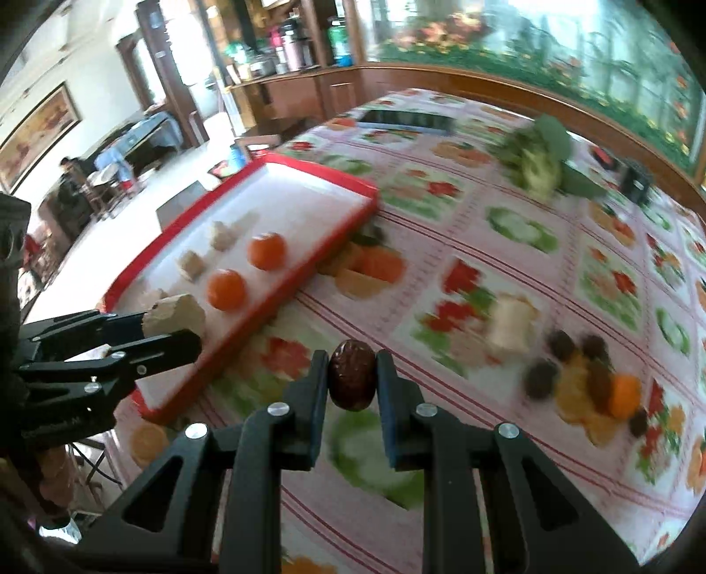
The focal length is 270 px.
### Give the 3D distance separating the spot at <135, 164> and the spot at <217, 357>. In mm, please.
around 4085 millimetres

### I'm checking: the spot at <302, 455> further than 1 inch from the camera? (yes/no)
yes

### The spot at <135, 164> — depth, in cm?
around 253.0 centimetres

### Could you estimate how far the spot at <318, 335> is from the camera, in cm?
around 20.1 centimetres

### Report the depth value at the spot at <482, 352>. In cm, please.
around 17.2 centimetres

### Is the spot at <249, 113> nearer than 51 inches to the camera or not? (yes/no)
no

